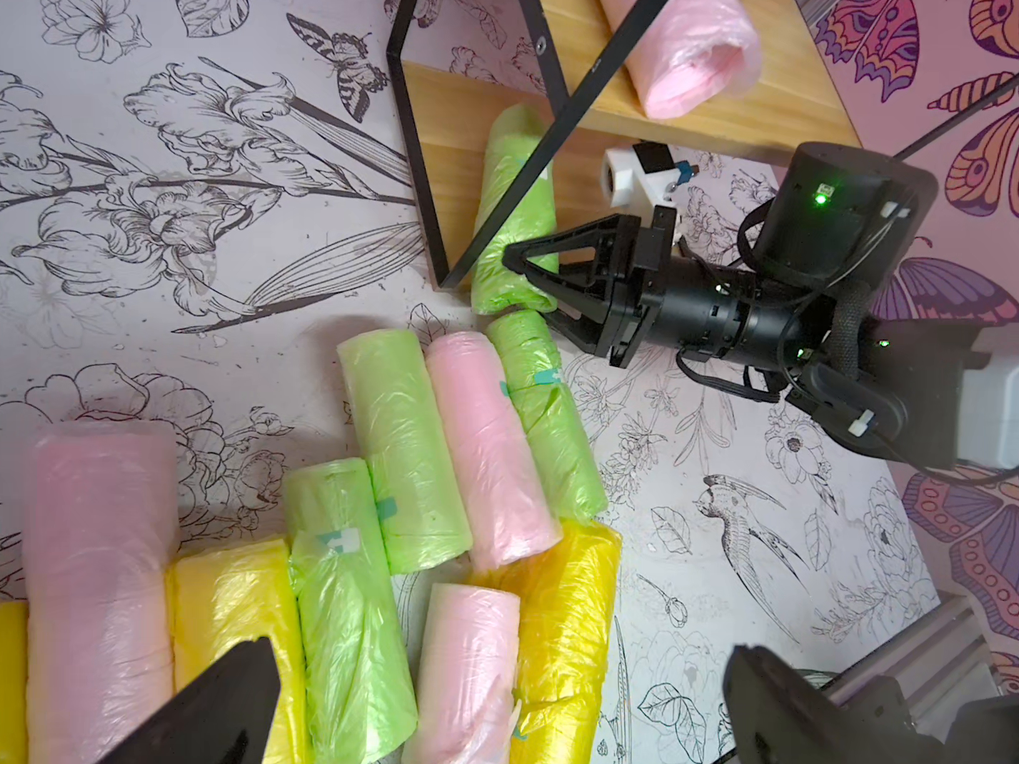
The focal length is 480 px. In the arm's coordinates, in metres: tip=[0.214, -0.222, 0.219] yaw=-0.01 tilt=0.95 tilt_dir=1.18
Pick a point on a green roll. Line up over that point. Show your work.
Green roll: pixel (502, 281)
Going straight down, the gripper lands at: (347, 637)
Error right in the image ~ 0.080 m
Error up in the image ~ 0.209 m
Image right, in the arm's axes = (cos(yaw), sin(yaw)) = (cos(-0.01), sin(-0.01)) = (1.000, -0.010)
Image up, in the arm's axes = (-sin(yaw), cos(yaw)) = (0.010, 1.000)
Move = error right * image right + error up * image up = 0.080 * (1.000, -0.010) + 0.209 * (0.010, 1.000) = (0.082, 0.208) m
Goal = tip + move = (0.214, -0.222) + (0.082, 0.208) = (0.296, -0.014) m
Distance to move = sqrt(0.082**2 + 0.208**2) = 0.224 m
Lined up before moving (within 0.02 m)? 0.224 >= 0.02, so no
